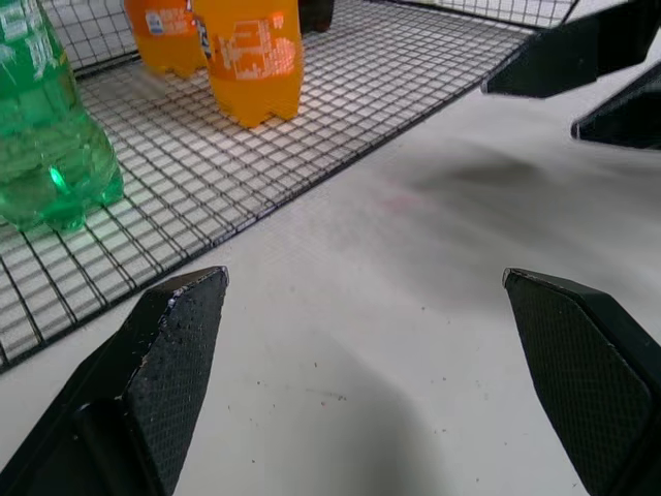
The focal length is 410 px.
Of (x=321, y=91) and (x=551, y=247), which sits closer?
(x=551, y=247)

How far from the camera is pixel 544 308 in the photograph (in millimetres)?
86

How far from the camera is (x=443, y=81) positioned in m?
0.311

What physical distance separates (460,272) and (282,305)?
7.7 centimetres

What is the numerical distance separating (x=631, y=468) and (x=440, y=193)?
16.7cm

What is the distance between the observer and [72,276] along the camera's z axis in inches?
7.32

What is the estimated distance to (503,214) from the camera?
202 millimetres

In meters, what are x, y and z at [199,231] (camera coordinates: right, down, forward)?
(-0.065, -0.009, 0.203)

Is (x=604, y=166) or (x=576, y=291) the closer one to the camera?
(x=576, y=291)

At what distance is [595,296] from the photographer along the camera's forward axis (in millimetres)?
76

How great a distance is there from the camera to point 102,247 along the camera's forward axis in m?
0.199

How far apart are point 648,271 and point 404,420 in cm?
12.8

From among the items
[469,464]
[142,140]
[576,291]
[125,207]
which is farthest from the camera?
[142,140]

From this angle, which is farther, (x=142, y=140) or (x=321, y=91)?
(x=321, y=91)

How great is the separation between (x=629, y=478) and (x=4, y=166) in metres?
0.227

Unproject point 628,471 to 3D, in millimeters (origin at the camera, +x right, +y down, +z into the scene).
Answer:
(46, 35, 62)

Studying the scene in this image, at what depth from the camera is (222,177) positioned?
237 mm

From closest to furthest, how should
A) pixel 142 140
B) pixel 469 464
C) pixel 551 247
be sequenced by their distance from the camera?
pixel 469 464, pixel 551 247, pixel 142 140

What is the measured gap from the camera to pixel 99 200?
0.210 m

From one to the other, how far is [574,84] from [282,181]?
0.497 ft

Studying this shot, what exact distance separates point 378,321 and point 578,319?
9.2 centimetres

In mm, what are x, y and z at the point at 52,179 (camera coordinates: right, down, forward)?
(-127, -32, 184)

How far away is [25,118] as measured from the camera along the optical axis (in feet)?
0.545
